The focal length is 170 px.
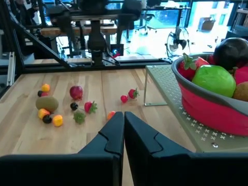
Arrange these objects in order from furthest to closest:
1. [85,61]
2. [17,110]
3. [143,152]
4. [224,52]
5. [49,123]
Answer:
1. [85,61]
2. [17,110]
3. [49,123]
4. [224,52]
5. [143,152]

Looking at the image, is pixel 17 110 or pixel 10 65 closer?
pixel 17 110

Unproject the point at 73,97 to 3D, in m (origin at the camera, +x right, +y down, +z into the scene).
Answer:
(-0.177, 0.017, 0.574)

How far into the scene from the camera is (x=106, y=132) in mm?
76

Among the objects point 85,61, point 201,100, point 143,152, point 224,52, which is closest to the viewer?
point 143,152

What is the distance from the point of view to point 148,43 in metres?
3.74

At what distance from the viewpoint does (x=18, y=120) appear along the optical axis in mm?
478

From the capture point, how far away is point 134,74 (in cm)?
77.1

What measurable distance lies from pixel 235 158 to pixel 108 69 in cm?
78.8

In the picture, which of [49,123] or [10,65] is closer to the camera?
[49,123]

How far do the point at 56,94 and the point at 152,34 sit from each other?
357.1 centimetres

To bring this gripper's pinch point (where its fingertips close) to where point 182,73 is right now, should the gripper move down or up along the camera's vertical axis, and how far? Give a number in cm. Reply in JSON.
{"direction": "up", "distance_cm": 5.6}

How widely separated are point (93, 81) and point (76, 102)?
160 mm

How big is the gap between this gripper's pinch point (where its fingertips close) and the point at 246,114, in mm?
161

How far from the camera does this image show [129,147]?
0.09 m

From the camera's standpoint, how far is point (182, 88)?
0.27m

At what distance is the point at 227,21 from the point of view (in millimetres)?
3715

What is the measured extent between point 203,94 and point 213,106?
0.02 metres

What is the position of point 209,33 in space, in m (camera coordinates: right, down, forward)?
(1.904, -1.343, 3.910)

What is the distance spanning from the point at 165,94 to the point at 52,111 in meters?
0.34

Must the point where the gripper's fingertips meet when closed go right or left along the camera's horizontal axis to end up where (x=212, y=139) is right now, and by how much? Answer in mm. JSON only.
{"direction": "right", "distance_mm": 131}

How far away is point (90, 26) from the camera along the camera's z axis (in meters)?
0.70

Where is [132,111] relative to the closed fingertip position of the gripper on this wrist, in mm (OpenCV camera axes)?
(24, 40, 430)

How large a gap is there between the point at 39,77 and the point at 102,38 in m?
0.33

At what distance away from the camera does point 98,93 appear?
62.2 centimetres

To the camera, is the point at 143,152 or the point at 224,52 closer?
the point at 143,152

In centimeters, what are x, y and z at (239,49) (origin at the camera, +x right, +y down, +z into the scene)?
(19.0, -7.1, 29.0)
